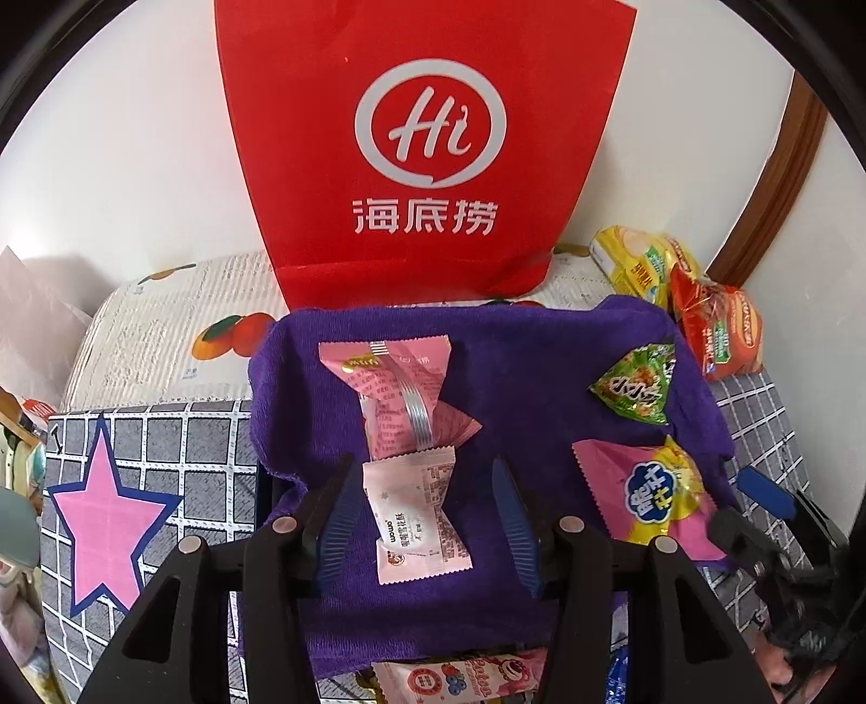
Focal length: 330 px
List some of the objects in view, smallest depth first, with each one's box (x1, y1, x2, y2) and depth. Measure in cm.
1. pink snack packet: [573, 436, 725, 562]; 16.3 cm
2. pink snack packet: [363, 447, 472, 584]; 16.6 cm
3. pink snack packet: [319, 336, 481, 460]; 16.7 cm
4. green candy packet: [589, 343, 675, 425]; 21.3 cm
5. purple towel: [249, 296, 734, 677]; 24.2 cm
6. yellow snack packet: [589, 226, 703, 310]; 28.3 cm

